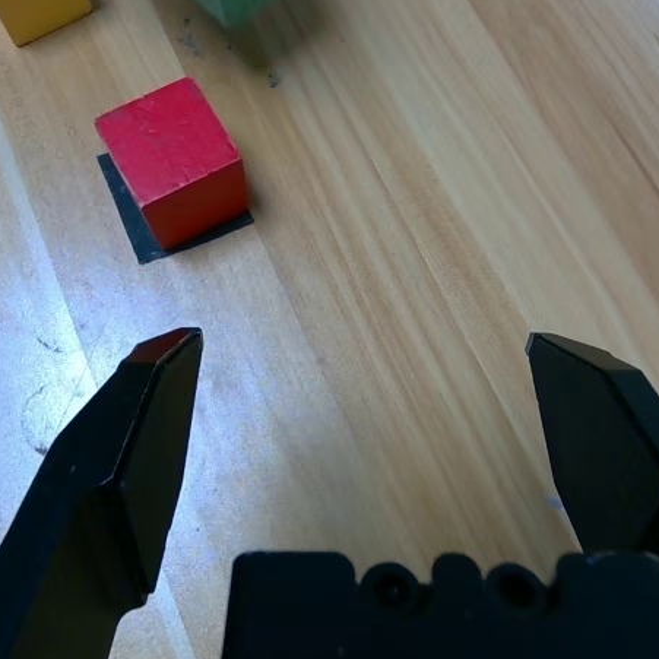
The true width of the red block at (171, 160) is 4 cm.
When the red block at (171, 160) and the yellow block at (35, 2) are compared by distance to the camera, the closer is the red block.
